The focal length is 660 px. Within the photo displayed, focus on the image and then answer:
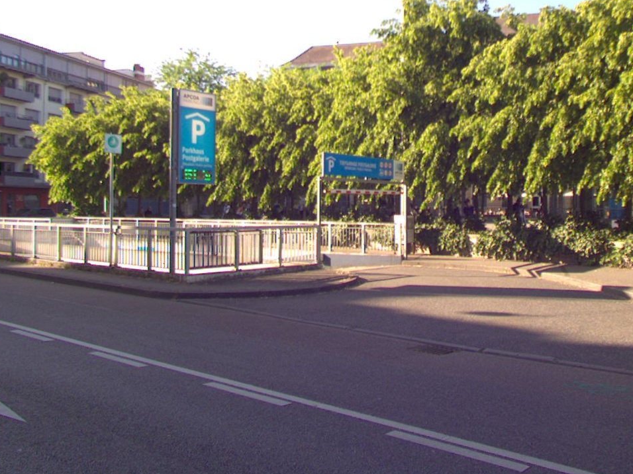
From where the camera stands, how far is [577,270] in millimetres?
15168

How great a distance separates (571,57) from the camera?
50.5 feet

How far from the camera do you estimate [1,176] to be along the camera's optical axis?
231ft

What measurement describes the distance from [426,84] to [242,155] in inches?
384

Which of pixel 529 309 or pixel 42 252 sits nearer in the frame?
pixel 529 309

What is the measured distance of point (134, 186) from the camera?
34.8 m

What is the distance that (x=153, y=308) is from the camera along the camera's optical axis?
11.0 metres

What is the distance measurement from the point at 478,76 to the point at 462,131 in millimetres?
1539

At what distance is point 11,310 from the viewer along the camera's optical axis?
34.7ft

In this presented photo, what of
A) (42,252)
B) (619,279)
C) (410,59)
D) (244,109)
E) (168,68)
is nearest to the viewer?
(619,279)

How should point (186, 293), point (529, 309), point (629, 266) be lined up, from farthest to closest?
point (629, 266), point (186, 293), point (529, 309)

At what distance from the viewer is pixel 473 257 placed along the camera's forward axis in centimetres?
1959

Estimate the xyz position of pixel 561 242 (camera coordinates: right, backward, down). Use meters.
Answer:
(6.21, -16.53, 0.14)

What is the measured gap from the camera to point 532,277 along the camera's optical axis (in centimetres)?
1522

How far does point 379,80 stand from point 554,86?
17.6ft

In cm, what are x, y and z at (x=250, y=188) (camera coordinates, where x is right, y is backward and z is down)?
(-287, -2909, -212)

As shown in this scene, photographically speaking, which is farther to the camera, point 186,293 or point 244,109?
point 244,109

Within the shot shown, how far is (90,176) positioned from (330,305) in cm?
2671

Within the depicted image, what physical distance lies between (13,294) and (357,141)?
1325 cm

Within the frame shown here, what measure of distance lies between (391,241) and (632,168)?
23.7 ft

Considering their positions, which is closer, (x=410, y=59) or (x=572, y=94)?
(x=572, y=94)

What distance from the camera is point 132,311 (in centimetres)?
1078

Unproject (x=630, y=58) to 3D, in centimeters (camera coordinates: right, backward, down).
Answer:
(696, -1415, -384)
